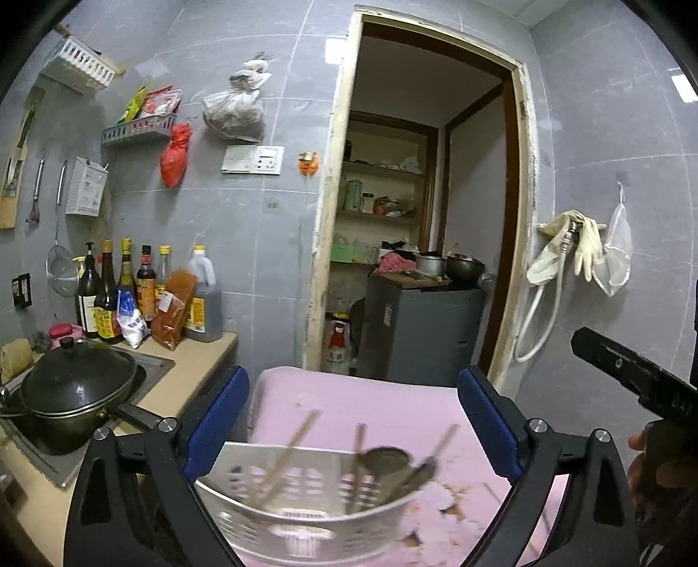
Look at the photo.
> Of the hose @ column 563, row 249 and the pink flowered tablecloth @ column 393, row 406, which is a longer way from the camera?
The hose is farther.
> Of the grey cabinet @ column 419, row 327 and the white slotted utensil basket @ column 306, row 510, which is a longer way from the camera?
The grey cabinet is farther.
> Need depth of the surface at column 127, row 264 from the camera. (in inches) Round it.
About 22 in from the camera.
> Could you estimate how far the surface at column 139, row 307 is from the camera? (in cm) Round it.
I'd say 61 cm.
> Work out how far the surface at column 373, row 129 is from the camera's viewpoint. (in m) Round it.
Close to 1.87 m.
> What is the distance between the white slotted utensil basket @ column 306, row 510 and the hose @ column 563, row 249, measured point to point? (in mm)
About 930 mm, straight-line.
